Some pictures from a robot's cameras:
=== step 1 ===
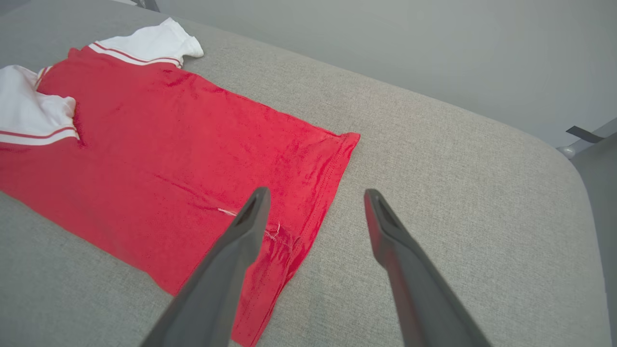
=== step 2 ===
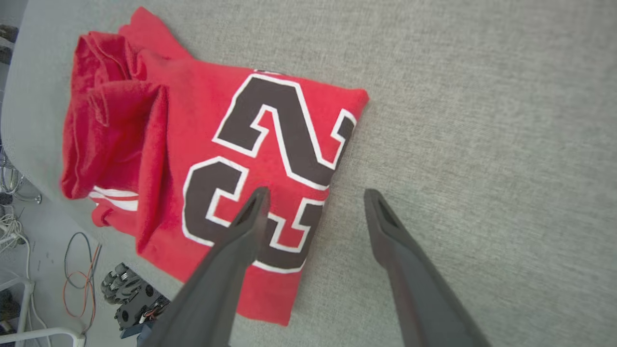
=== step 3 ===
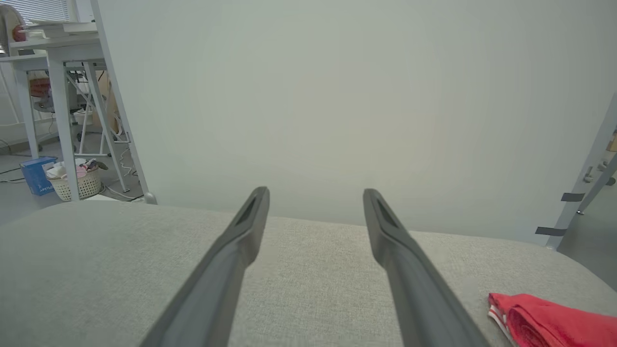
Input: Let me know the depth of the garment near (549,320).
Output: about 8.4 in
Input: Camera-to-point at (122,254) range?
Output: about 13.6 in
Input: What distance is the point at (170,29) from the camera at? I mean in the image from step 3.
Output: about 22.6 in
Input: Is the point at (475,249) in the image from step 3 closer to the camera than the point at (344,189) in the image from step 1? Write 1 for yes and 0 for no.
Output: 0
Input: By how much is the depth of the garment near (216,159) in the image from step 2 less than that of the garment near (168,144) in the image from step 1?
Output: 6.2 in
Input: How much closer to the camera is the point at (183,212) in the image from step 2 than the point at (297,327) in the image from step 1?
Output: 3.4 in
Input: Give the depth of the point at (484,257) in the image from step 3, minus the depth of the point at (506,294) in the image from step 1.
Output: 4.9 in
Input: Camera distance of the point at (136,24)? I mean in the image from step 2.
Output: about 7.2 in
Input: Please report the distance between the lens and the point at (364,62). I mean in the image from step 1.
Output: about 21.2 in
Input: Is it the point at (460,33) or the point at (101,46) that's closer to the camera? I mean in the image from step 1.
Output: the point at (101,46)
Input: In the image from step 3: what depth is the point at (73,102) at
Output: about 86.0 in
